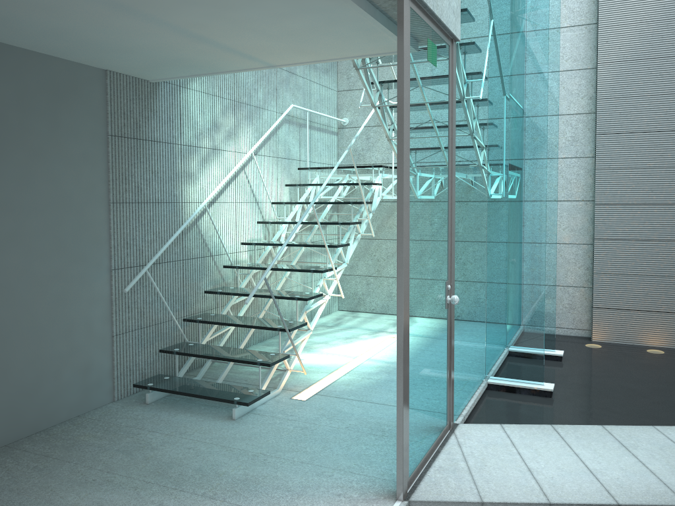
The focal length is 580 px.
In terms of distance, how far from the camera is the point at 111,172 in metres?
3.51

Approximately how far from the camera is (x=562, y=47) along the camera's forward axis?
5442 millimetres

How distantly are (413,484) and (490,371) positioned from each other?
165cm

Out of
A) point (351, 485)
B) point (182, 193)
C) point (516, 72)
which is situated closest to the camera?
point (351, 485)

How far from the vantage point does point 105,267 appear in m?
3.50

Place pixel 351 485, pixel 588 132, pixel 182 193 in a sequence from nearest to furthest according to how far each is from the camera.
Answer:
pixel 351 485
pixel 182 193
pixel 588 132

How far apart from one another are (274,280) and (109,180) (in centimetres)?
207

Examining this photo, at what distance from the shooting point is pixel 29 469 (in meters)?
2.66

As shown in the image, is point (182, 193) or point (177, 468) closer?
point (177, 468)

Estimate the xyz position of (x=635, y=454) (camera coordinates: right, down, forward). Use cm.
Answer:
(143, 106, 279)

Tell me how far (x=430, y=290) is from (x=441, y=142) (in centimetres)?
72

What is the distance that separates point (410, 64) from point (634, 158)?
3544 mm

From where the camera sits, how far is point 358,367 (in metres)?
4.27

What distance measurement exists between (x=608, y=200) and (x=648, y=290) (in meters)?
0.85

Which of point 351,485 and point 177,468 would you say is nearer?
point 351,485

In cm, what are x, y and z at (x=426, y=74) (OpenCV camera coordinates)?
(40, -70, 259)

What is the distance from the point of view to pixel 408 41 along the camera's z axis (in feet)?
7.58

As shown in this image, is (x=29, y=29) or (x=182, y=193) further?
(x=182, y=193)

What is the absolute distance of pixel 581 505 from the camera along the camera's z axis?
2338mm

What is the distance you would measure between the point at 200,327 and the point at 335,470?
65.4 inches

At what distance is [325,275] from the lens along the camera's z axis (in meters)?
4.28

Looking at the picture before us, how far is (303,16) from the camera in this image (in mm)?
2483

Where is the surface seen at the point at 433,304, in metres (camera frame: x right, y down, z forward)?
(0.45, 0.34, 2.76)
